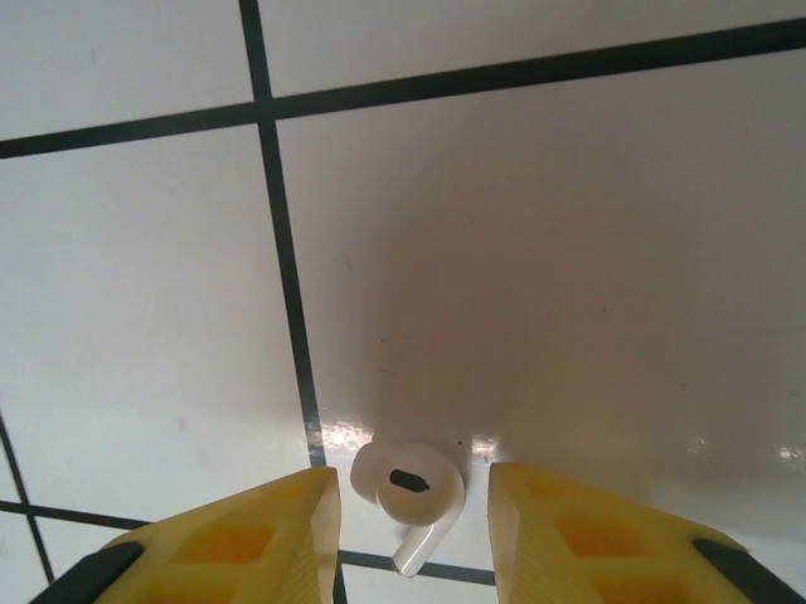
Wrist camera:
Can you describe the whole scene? A gripper with two yellow fingers is seen from above, close to a surface of glossy white tiles with dark grout lines. A white wireless earbud with a small black oval mark sits between the fingers. Light reflects off the tiles near it.
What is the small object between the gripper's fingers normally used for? Listening to audio
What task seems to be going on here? Picking up a small item
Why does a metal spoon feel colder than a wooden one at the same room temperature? Metal conducts heat away from your hand faster than wood does.
